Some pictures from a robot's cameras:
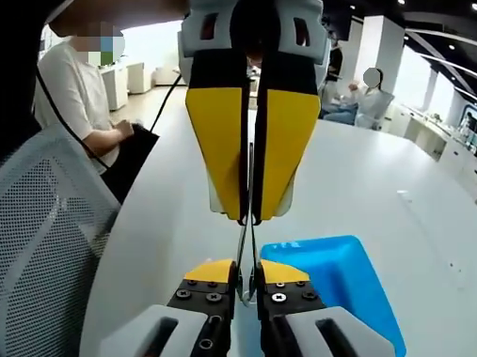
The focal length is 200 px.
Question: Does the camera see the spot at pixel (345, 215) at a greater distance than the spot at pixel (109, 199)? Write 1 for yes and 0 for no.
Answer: 1

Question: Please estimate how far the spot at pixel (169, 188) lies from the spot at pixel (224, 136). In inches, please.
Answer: 11.0 in

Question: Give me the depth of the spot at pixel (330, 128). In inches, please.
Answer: 25.5 in

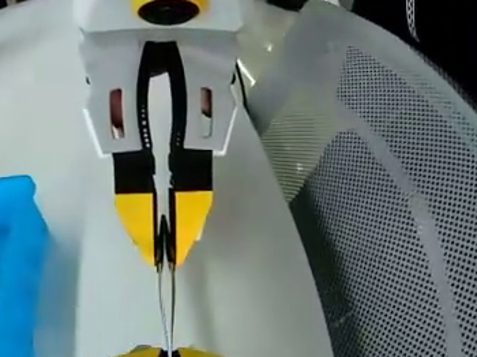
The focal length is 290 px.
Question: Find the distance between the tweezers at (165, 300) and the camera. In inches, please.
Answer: 6.6 in

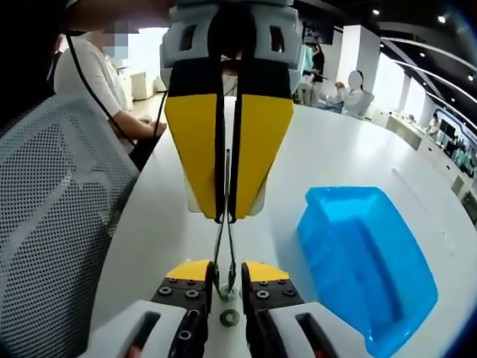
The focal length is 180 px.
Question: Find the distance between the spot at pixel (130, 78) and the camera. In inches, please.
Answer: 107.2 in

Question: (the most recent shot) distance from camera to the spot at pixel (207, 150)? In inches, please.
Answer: 2.4 in

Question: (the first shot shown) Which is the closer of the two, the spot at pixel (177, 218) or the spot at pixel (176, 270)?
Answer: the spot at pixel (176, 270)

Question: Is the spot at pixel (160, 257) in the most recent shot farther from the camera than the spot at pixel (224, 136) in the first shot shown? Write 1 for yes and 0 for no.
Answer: 1

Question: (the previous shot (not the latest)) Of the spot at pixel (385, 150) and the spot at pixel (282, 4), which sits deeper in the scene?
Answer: the spot at pixel (282, 4)

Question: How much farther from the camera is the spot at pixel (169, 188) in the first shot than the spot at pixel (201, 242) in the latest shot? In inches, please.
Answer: 6.2 in

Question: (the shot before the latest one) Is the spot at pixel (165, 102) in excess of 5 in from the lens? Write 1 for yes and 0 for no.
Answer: 1

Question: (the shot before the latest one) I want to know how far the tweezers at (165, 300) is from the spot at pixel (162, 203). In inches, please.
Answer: 3.2 in

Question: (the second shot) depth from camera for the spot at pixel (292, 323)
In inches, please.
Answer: 6.9 in

